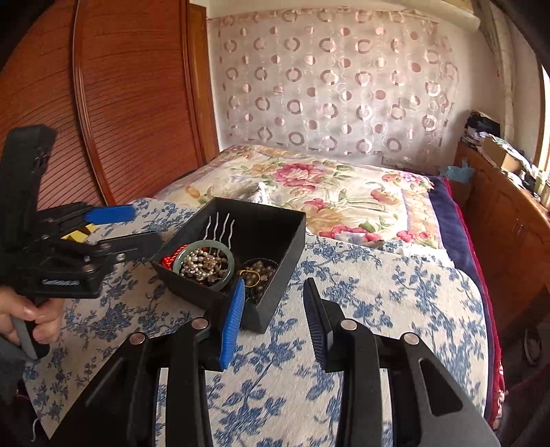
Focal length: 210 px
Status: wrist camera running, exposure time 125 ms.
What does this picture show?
A black box of jewelry-like items sits on a surface covered in blue floral cloth, with black gripper jaws in front and a bed, curtains and wooden furniture behind.
From this vantage point, how far off is the surface at 278,79? In m, please. Leave out the unit.
1.59
Say which is more distant from the camera: the surface at 205,57 or the surface at 245,150.
surface at 205,57
Give me the depth of the point at pixel 130,103. In m, please. Leave out the unit.
0.69
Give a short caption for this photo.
Gripper facing a box of trinkets in a bedroom
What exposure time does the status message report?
125 ms
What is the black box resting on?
The black box is on a white cloth with a blue floral pattern.
Check whether the distance from the camera to the surface at 278,167 is below 2 m. Return a boolean.
True
